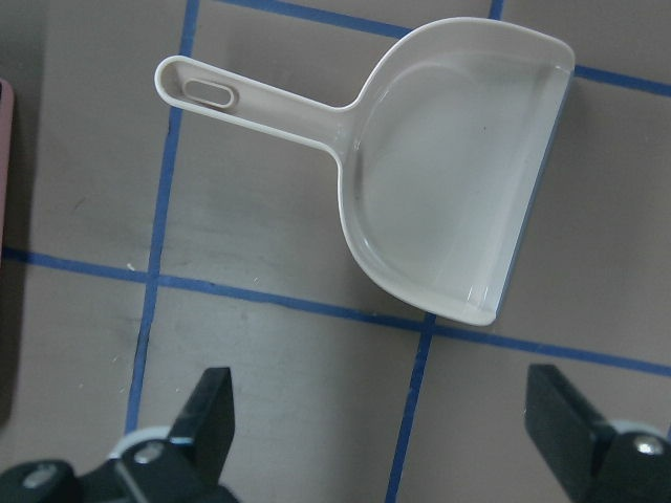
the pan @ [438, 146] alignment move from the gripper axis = 61 mm to the right; 72 mm up.
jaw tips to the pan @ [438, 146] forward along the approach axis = 269 mm.
